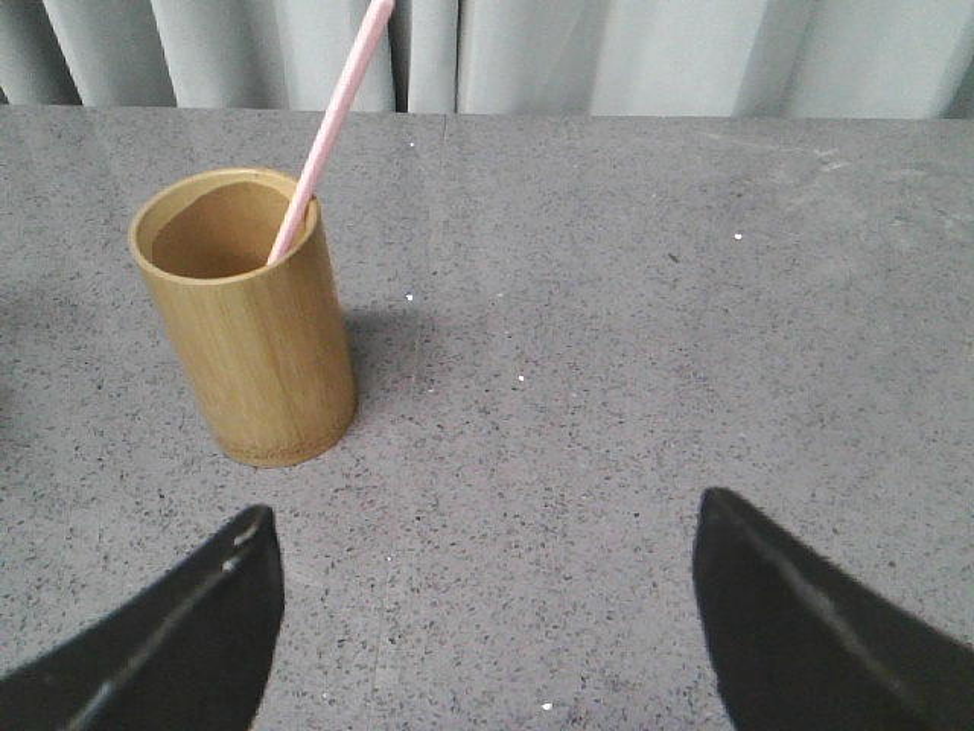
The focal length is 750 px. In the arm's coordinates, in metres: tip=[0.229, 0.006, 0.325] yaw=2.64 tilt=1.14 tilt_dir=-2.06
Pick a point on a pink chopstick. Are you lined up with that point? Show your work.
Pink chopstick: pixel (326, 148)
Spot straight below the gripper: below the picture
Error right in the picture ~ -0.071 m
Error up in the picture ~ 0.222 m
Picture right, in the arm's axes = (cos(yaw), sin(yaw)) = (cos(2.64), sin(2.64)) = (-0.877, 0.481)
Picture up, in the arm's axes = (-sin(yaw), cos(yaw)) = (-0.481, -0.877)
Move = error right * picture right + error up * picture up = -0.071 * (-0.877, 0.481) + 0.222 * (-0.481, -0.877) = (-0.045, -0.229) m
Target = tip + move = (0.229, 0.006) + (-0.045, -0.229) = (0.184, -0.223) m
Distance to move = sqrt((-0.045)**2 + (-0.229)**2) = 0.233 m
Lined up (within 0.02 m)? 0.233 >= 0.02, so no
